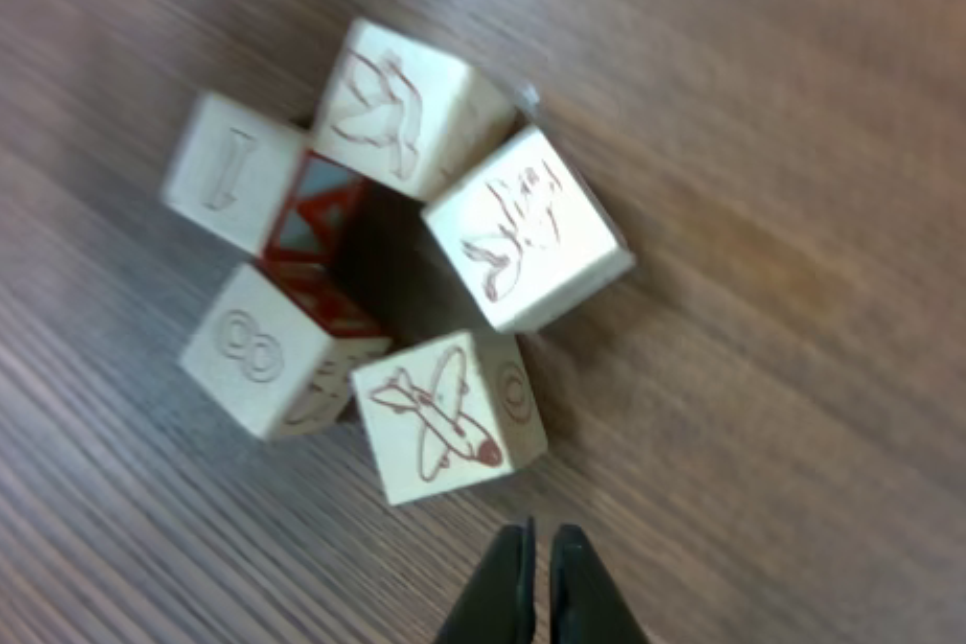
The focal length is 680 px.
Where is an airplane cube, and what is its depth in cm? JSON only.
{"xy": [415, 118], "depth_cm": 14.1}
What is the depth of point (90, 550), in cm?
20.0
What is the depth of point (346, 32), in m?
0.180
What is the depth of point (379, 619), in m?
0.176
